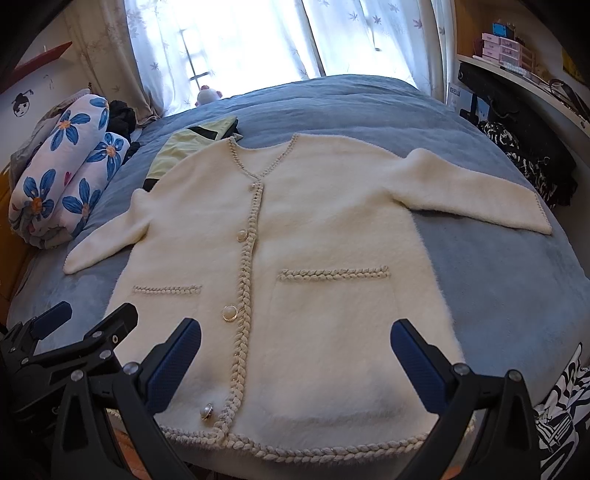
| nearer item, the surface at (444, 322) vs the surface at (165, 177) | surface at (444, 322) |
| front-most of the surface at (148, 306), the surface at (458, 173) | surface at (148, 306) |
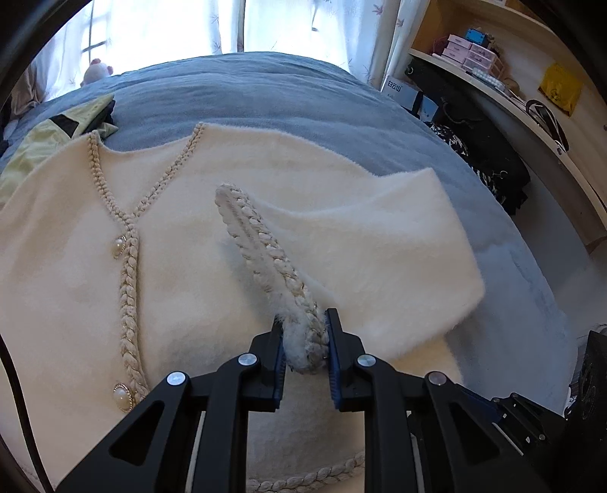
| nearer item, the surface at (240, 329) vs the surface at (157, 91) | surface at (240, 329) |
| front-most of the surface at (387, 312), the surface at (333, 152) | surface at (387, 312) |
